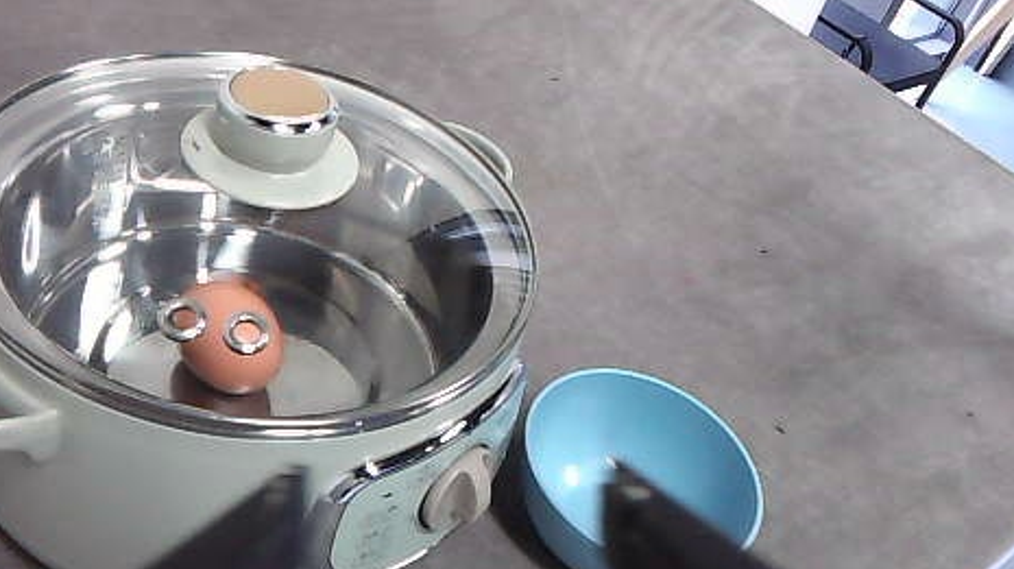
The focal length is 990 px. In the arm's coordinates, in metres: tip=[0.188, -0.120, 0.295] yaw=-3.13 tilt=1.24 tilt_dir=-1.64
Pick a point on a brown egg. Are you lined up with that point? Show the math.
Brown egg: at (230, 339)
Spot straight below the gripper: below the image
Error right in the image ≈ -0.056 m
Error up in the image ≈ 0.236 m
Image right, in the arm's axes = (cos(yaw), sin(yaw)) = (cos(-3.13), sin(-3.13)) = (-1.000, -0.012)
Image up, in the arm's axes = (-sin(yaw), cos(yaw)) = (0.012, -1.000)
Move = error right * image right + error up * image up = -0.056 * (-1.000, -0.012) + 0.236 * (0.012, -1.000) = (0.059, -0.235) m
Goal = tip + move = (0.188, -0.120) + (0.059, -0.235) = (0.247, -0.355) m
Length of the move = sqrt(0.059^2 + (-0.235)^2) = 0.242 m
Lined up (within 0.02 m)? 0.242 >= 0.02, so no
